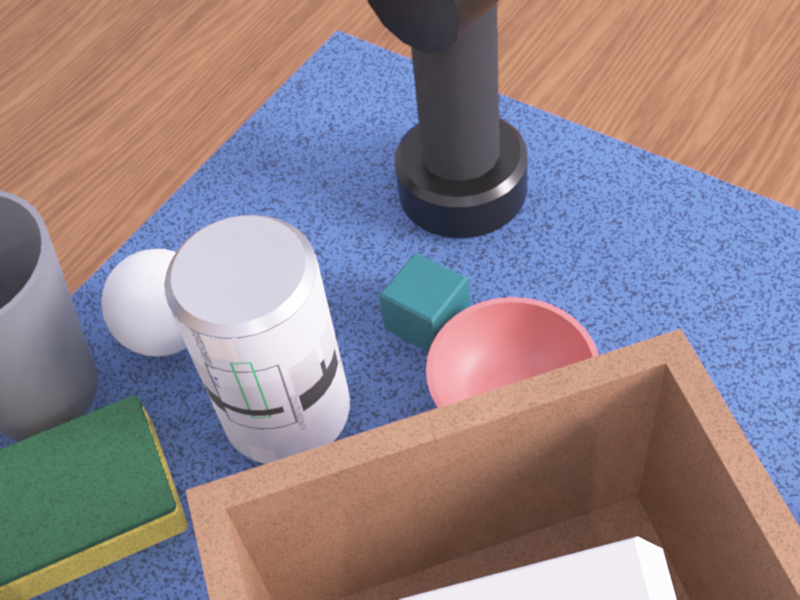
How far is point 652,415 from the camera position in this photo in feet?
1.441

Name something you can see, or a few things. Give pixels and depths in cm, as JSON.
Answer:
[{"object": "cube", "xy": [423, 300], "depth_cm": 54.2}, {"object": "can", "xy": [260, 335], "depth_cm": 43.7}]

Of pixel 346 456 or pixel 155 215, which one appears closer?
pixel 346 456

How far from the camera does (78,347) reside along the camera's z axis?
53.0 centimetres

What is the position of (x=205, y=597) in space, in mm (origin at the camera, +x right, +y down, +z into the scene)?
(-91, 139, 494)

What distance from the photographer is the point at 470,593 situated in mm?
340

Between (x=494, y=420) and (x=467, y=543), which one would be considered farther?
(x=467, y=543)

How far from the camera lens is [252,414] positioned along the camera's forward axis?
1.595ft

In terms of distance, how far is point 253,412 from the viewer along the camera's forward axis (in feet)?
1.589

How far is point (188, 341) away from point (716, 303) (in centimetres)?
28.3

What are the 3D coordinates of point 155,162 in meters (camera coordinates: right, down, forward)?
(-0.368, -0.207, 1.596)

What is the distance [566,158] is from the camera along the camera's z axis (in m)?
0.636

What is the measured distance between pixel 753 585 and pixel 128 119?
1.436m

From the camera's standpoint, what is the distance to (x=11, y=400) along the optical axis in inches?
20.08

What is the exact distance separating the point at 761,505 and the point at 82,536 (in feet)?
0.977

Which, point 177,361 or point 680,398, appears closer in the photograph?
point 680,398

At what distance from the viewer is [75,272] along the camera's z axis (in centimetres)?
148.2

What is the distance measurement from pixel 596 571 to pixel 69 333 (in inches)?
11.79
